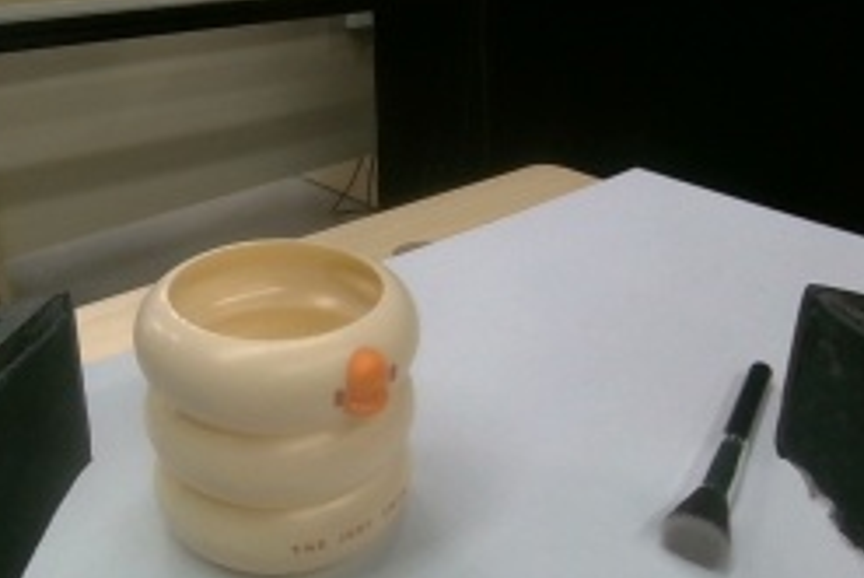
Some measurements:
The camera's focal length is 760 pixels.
Query: What would you say the width of the cup is in m?
Result: My estimate is 0.094 meters.
Query: If you stretched a string from the makeup brush at (x=715, y=464) straight to the cup at (x=281, y=404), how long would it be in m?
Result: Roughly 0.200 meters in a straight line.
Query: Of the cup and the makeup brush, which has the smaller depth?
Result: The cup is nearer the lens.
